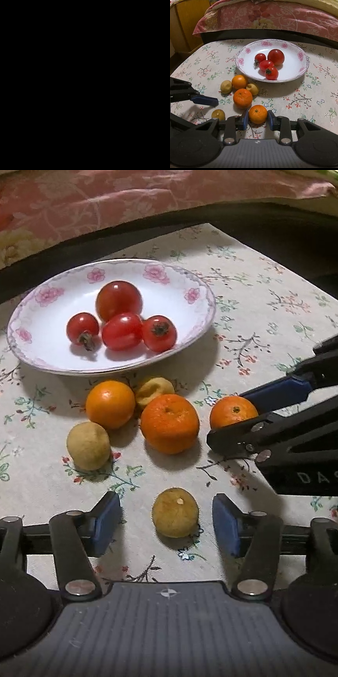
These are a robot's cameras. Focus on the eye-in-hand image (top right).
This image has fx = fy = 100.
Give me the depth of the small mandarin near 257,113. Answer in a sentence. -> Measured from the camera, the small mandarin near 257,113 is 14.0 cm away.
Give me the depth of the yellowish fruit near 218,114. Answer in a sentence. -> Measured from the camera, the yellowish fruit near 218,114 is 15.5 cm away.
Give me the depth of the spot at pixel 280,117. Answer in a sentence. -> Measured from the camera, the spot at pixel 280,117 is 10.3 cm away.
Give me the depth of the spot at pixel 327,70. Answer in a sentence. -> Measured from the camera, the spot at pixel 327,70 is 22.0 cm away.
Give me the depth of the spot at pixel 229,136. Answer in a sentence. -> Measured from the camera, the spot at pixel 229,136 is 5.9 cm away.
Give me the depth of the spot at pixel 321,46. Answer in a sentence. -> Measured from the camera, the spot at pixel 321,46 is 25.0 cm away.
